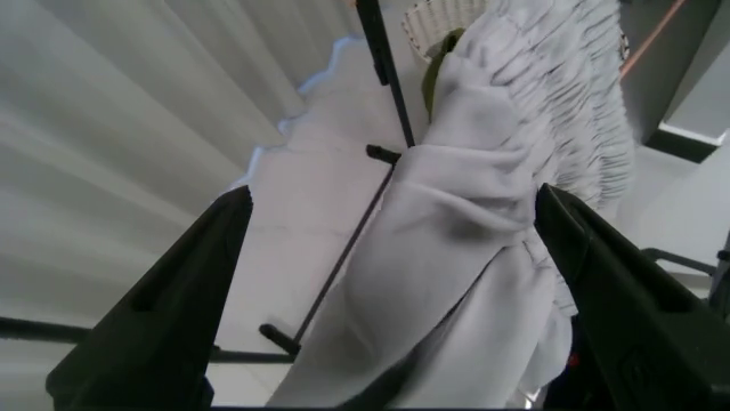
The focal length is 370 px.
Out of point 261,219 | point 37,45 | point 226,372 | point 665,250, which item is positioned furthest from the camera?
point 261,219

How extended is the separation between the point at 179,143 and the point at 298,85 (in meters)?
0.565

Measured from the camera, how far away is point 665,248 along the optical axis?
38.38 inches

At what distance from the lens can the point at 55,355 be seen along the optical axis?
1132 millimetres

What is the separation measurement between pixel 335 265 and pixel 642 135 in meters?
1.028

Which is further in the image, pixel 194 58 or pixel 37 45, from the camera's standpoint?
pixel 194 58

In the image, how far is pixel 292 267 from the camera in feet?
4.192

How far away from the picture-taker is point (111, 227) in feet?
3.722

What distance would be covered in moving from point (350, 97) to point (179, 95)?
25.66 inches

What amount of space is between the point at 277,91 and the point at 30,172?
2.607 ft

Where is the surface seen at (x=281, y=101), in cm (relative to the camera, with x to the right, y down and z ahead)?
(-32.1, -41.3, 145.7)

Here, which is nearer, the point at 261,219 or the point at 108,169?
the point at 108,169

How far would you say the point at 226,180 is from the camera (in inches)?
56.50

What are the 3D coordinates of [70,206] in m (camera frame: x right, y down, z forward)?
(-0.803, -0.001, 1.008)

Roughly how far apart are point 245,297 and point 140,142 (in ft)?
1.951

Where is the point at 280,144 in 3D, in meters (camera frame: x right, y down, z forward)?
(-0.336, -0.250, 1.505)

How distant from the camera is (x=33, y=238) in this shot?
96.8 centimetres

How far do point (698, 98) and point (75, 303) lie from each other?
1.796 m

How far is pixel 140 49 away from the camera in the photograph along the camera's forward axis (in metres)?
0.992

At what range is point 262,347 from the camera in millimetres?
1187

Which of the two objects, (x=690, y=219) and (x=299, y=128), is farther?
(x=299, y=128)

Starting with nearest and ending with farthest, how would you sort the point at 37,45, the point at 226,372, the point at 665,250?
the point at 37,45, the point at 665,250, the point at 226,372

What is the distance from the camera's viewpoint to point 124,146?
1.069 m
